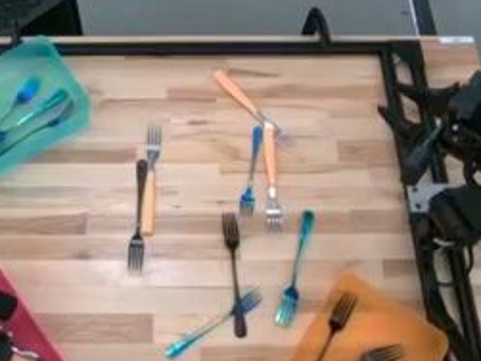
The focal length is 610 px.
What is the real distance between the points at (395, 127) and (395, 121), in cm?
0.9
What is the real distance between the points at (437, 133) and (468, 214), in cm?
19.1
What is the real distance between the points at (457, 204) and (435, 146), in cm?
16.9
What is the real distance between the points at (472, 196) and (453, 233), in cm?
6.1
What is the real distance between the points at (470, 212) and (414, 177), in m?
0.204
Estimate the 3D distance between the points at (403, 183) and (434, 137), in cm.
7.3
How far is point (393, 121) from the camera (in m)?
0.811
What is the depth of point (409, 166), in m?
0.756
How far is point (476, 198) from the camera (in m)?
0.900
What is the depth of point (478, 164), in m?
0.762
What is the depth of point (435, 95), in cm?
81.5
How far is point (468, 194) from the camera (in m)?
0.906
